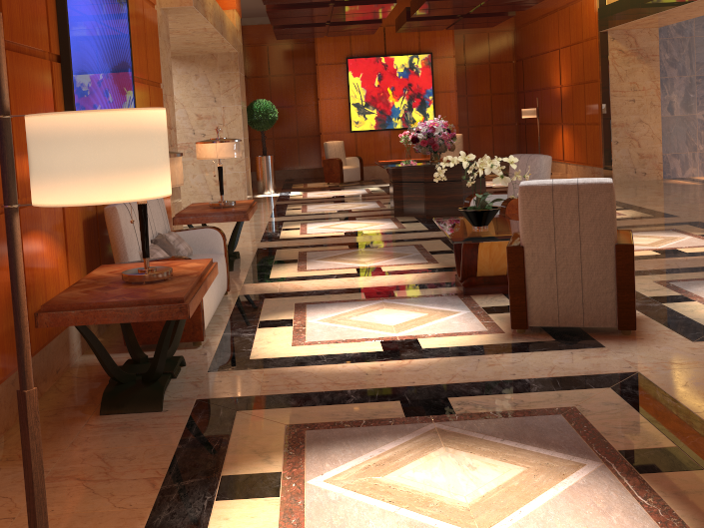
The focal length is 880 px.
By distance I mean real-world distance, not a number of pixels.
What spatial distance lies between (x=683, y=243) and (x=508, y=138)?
565 inches

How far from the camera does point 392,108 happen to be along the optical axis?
2033 cm

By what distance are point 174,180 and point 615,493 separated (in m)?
2.55

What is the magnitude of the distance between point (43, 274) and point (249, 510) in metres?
2.14

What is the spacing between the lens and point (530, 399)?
14.3ft

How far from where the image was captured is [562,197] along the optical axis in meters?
5.26

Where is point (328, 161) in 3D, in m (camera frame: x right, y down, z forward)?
(-0.54, -2.30, 19.66)

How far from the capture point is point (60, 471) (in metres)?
3.73

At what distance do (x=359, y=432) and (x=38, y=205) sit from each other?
8.07 ft

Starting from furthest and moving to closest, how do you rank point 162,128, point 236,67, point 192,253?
point 236,67 → point 192,253 → point 162,128

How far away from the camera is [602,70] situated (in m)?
16.2

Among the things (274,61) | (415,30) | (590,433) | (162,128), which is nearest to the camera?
(162,128)

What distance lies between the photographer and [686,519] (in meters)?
3.06

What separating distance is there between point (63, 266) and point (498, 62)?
18962 millimetres

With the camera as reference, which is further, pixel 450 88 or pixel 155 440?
pixel 450 88

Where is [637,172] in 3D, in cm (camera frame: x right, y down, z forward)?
(517, -167, 1614)

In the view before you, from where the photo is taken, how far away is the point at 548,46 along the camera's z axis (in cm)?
1940

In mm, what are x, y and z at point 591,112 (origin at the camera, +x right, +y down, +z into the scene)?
(4571, -2898, 16872)

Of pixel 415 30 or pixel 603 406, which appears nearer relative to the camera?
pixel 603 406

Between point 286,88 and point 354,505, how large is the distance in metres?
19.9

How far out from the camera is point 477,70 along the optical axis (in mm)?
22514

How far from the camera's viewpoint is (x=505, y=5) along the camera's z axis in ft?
51.0

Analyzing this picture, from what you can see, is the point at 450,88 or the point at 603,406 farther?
the point at 450,88
